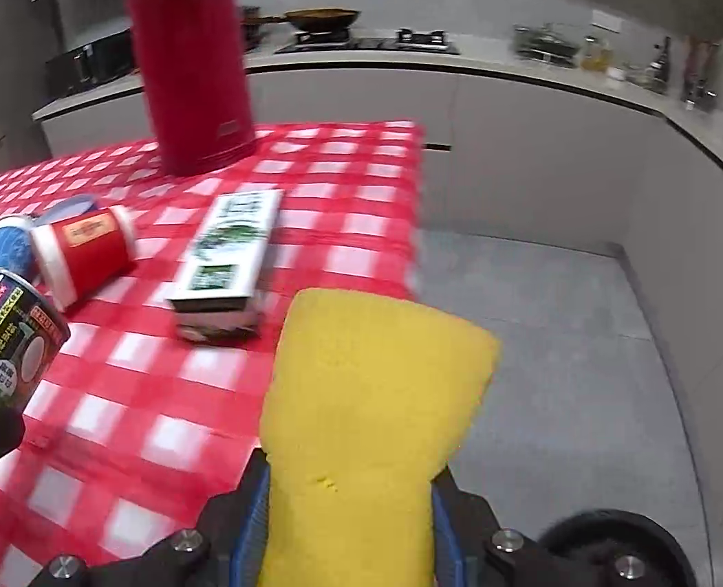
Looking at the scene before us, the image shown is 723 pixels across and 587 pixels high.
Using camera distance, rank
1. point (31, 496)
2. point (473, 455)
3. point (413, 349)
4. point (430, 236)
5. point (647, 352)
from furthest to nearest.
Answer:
1. point (430, 236)
2. point (647, 352)
3. point (473, 455)
4. point (31, 496)
5. point (413, 349)

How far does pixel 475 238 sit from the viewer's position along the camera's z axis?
1.890 m

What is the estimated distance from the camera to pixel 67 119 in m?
1.670

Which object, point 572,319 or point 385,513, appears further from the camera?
point 572,319

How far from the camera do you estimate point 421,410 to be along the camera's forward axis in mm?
105

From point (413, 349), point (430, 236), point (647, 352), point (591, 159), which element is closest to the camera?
point (413, 349)

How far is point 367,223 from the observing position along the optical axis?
1.180 feet

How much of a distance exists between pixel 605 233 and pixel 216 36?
187.2cm

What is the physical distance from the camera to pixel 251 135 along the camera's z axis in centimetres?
48.8

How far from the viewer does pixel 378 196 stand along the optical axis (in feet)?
1.301

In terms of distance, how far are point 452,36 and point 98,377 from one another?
2101 mm

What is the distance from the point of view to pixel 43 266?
0.254 meters

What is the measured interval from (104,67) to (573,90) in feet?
7.116

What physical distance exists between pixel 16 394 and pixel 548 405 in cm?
134.6

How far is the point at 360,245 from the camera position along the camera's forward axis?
0.333 m

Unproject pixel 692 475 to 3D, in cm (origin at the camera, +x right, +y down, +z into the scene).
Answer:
(110.6, 54.5, 97.2)

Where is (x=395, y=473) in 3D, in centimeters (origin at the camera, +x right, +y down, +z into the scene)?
(0.9, 4.4, 9.6)

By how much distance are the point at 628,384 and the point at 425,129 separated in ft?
4.035

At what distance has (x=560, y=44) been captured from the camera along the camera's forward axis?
59.07 inches

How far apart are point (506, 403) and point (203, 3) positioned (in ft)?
4.106

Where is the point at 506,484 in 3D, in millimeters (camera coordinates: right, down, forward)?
(405, 509, 1021)

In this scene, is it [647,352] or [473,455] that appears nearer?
[473,455]

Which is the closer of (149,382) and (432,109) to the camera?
(149,382)
